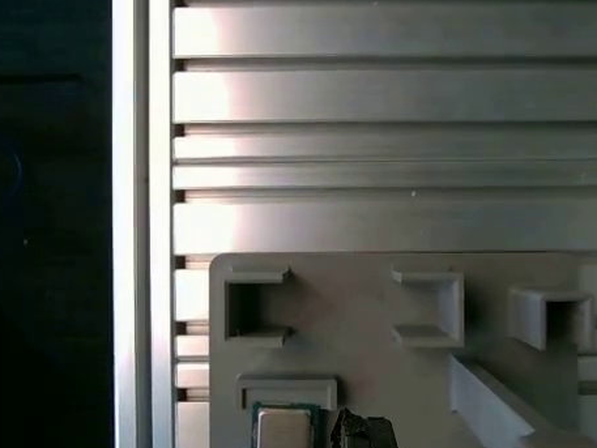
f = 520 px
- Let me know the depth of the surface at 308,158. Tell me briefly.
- That's 31.5 centimeters.
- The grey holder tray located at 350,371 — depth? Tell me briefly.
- The depth is 30.2 centimeters.
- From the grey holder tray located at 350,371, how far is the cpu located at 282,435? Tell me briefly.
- Best guess: 5.3 centimeters.
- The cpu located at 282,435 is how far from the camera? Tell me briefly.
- Its depth is about 28.9 centimeters.
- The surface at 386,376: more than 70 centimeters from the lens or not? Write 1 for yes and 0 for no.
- 0
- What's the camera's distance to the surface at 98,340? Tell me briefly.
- Looks like 119.9 centimeters.
